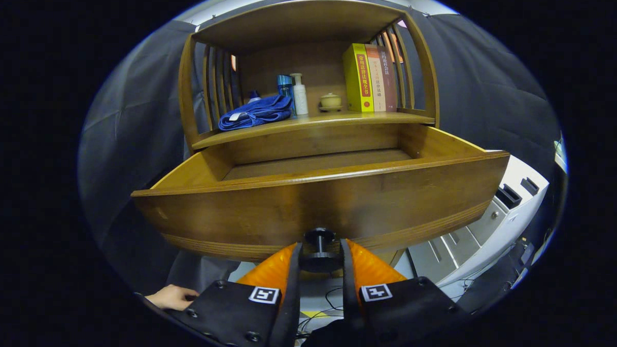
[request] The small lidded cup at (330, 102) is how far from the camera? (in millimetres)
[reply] 593 millimetres.
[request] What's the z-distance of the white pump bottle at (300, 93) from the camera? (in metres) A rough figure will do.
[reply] 0.62 metres.
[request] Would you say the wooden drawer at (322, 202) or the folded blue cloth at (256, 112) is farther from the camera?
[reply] The folded blue cloth.
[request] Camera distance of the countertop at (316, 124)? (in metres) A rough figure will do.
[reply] 0.31 metres.
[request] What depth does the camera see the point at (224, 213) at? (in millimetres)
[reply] 154 millimetres.
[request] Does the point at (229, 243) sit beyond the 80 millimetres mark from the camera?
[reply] Yes.
